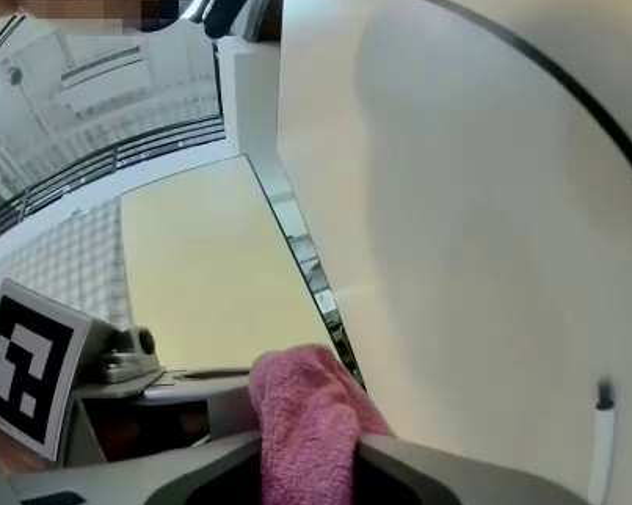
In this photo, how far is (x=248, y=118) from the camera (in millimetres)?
1708

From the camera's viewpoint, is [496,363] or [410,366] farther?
[410,366]

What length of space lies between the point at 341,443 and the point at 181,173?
4.527ft

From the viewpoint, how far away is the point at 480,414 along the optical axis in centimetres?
28.1

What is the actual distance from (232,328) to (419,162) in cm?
75.9

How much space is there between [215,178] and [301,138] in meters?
0.53

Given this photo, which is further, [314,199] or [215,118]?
[215,118]

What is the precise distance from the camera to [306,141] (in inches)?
32.61

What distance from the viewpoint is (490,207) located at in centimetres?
25.2

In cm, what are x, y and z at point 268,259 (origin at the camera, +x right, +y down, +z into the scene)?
(-19.1, 2.5, 95.5)

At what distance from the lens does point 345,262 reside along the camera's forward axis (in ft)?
2.37

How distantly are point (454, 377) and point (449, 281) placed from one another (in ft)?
0.58

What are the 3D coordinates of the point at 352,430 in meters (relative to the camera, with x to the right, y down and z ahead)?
(0.015, 0.068, 0.074)

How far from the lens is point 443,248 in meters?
0.34

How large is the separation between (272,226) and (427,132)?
0.80 meters

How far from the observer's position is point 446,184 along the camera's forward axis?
0.31m

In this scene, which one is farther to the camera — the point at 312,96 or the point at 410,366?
the point at 312,96

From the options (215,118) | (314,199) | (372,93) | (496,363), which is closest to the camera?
(496,363)

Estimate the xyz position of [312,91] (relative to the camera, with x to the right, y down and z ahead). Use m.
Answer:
(-0.007, -0.481, 0.669)

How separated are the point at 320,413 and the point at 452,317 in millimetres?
344

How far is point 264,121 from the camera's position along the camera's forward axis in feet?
5.74

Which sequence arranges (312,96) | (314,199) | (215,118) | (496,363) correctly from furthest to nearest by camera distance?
1. (215,118)
2. (314,199)
3. (312,96)
4. (496,363)

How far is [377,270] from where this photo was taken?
0.56 metres
